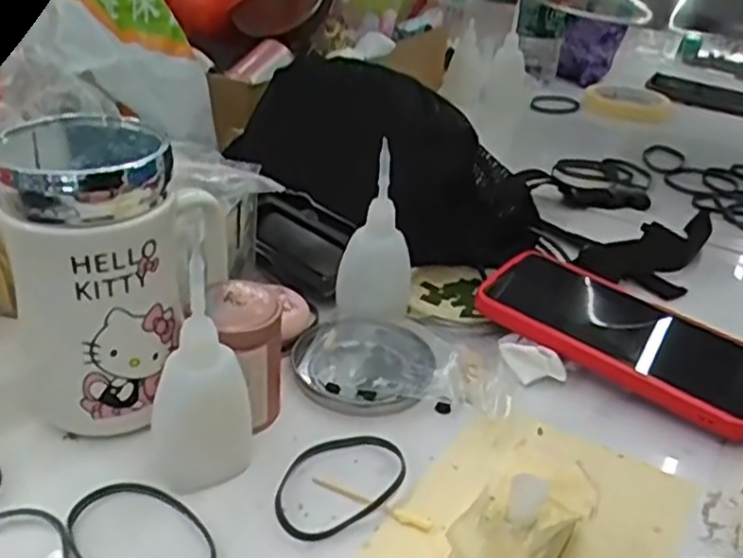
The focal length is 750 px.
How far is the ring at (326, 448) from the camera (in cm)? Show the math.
Edge pixels: (277, 519), (398, 447)
Real size ≈ 6.5 cm
Size in pixels = √((398 - 277)² + (519 - 447)²) = 141 px
Distance = focal length × real size / size in pixels = 750 × 6.5 / 141 = 34.6 cm
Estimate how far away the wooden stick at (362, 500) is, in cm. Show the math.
Edge pixels: (314, 482), (432, 527)
Real size ≈ 5.7 cm
Size in pixels = √((432 - 314)² + (527 - 482)²) = 126 px
Distance = focal length × real size / size in pixels = 750 × 5.7 / 126 = 33.9 cm
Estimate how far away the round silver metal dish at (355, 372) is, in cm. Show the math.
Edge pixels: (291, 367), (436, 367)
Real size ≈ 8.2 cm
Size in pixels = 436 - 291 = 145 px
Distance = focal length × real size / size in pixels = 750 × 8.2 / 145 = 42.4 cm
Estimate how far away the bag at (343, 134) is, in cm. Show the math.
Edge pixels: (267, 86), (535, 242)
Real size ≈ 23.1 cm
Size in pixels = √((535 - 267)² + (242 - 86)²) = 310 px
Distance = focal length × real size / size in pixels = 750 × 23.1 / 310 = 55.9 cm
